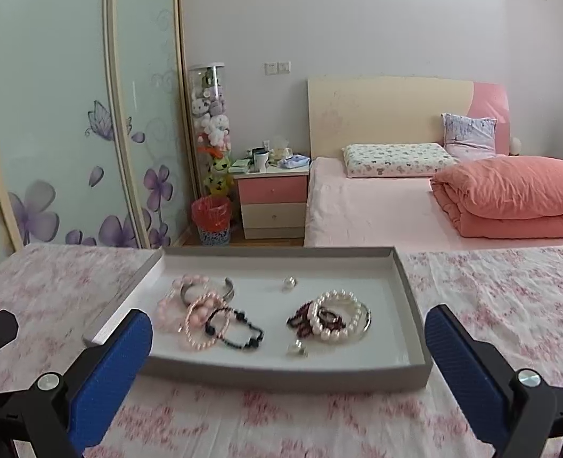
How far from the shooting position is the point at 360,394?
24.9 cm

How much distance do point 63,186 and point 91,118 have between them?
369 mm

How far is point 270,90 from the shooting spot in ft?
7.107

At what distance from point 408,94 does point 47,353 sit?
2.302 metres

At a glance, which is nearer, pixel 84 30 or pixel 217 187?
pixel 84 30

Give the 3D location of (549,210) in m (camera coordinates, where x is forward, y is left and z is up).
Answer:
(0.940, -1.017, 0.057)

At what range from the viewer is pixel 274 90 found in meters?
2.163

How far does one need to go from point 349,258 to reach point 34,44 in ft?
4.385

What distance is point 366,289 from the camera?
38.9 cm

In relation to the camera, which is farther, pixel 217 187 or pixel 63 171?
pixel 217 187

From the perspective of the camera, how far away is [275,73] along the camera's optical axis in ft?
6.926

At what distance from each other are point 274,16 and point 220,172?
1168 millimetres

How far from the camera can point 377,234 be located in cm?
119.6

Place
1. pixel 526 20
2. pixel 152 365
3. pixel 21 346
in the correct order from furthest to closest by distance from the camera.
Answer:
pixel 526 20
pixel 21 346
pixel 152 365

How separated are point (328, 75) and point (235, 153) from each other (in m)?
0.881

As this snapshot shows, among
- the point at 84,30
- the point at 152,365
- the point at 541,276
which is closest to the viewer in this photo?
the point at 152,365

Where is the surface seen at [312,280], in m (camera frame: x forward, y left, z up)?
(0.418, -0.039, -0.066)

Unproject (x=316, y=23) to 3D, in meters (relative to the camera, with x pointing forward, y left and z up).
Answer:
(1.930, -0.231, 1.405)

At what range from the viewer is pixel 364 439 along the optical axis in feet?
0.686

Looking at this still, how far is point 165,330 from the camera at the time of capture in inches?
13.46

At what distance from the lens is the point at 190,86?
81.82 inches

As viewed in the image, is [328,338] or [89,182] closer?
[328,338]

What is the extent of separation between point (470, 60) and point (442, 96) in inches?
15.66
